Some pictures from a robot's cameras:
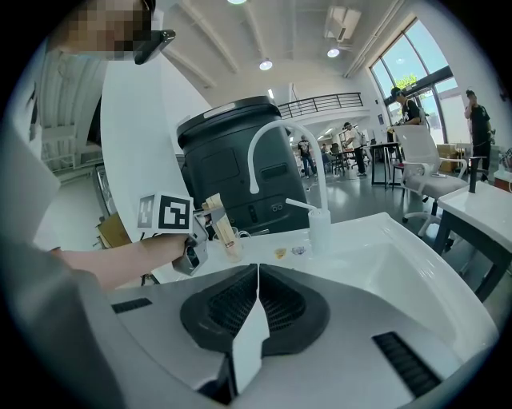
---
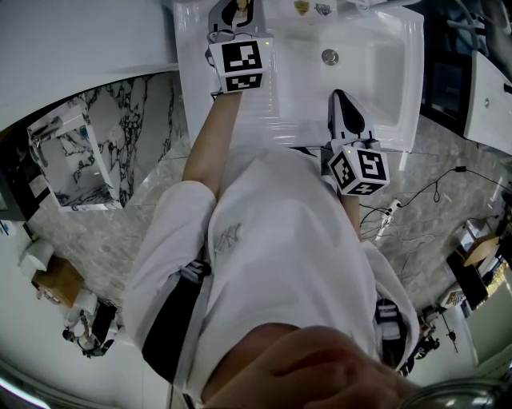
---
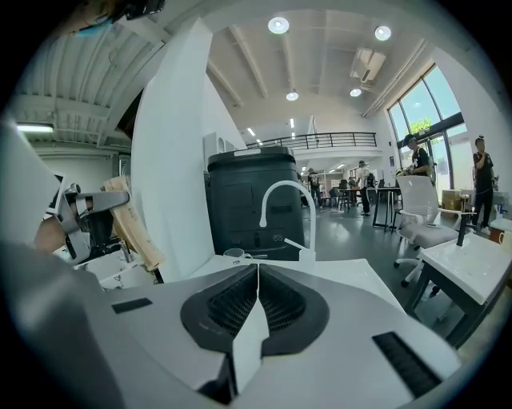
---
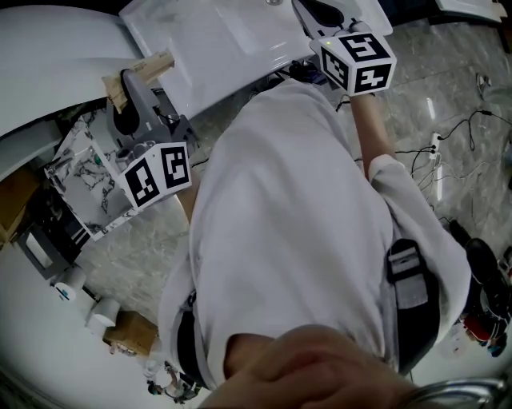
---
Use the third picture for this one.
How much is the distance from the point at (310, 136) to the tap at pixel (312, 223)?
19.1ft

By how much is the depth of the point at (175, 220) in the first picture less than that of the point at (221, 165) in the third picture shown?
1.5ft

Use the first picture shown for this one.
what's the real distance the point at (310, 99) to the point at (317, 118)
2.8ft

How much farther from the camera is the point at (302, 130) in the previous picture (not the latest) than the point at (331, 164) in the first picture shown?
3.5ft

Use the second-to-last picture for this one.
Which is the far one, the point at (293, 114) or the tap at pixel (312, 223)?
the point at (293, 114)

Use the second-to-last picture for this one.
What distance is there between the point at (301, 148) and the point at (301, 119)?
4.3ft

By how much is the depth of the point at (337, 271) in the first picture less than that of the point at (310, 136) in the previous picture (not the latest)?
14.9ft

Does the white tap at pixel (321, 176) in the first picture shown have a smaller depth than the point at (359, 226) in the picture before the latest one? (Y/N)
Y

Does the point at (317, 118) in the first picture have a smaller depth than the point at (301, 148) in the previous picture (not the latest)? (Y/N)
Y

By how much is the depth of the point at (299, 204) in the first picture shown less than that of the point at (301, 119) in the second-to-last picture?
13.7ft

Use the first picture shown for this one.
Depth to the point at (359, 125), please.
11.9ft

